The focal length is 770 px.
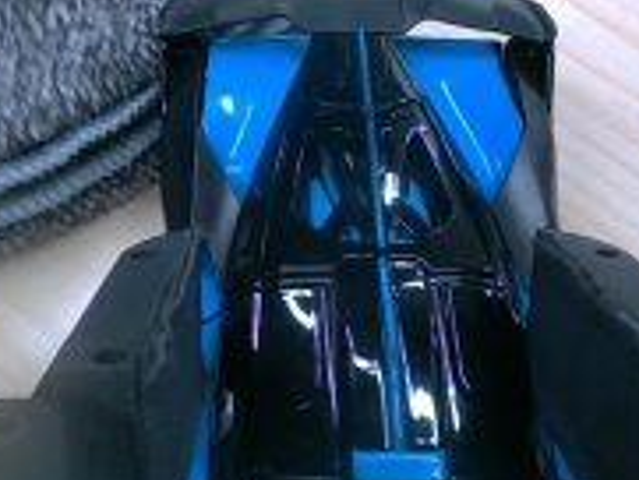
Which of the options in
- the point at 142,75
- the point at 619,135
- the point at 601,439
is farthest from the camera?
the point at 619,135

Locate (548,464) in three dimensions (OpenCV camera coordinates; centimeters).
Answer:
(2.6, 2.5, 8.7)

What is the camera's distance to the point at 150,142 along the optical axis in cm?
14.5

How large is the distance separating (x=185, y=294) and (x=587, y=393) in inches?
1.71

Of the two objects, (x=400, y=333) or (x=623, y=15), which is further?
(x=623, y=15)

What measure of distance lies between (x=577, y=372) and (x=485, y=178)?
0.032 metres

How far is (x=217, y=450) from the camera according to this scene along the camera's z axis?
0.086 meters

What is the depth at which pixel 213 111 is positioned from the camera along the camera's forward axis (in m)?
0.108

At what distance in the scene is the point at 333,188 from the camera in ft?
0.325

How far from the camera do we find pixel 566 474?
0.086 m

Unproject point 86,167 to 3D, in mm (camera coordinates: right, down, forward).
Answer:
(-43, -13, 141)

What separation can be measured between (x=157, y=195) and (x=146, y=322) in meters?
0.078

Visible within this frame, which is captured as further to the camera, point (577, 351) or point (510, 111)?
point (510, 111)

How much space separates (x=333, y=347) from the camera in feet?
0.285

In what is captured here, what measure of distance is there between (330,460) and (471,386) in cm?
1.8

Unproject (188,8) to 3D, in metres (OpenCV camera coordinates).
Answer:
(-0.020, -0.034, 0.114)

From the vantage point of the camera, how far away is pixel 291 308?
0.089 m

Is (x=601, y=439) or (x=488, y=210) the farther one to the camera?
(x=488, y=210)

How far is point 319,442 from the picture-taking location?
83 mm

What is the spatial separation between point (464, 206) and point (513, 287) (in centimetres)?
1.2

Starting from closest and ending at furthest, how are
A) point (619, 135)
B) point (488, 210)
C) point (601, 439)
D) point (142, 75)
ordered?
point (601, 439)
point (488, 210)
point (142, 75)
point (619, 135)

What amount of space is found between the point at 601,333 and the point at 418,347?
20 millimetres

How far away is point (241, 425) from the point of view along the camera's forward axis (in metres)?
0.086
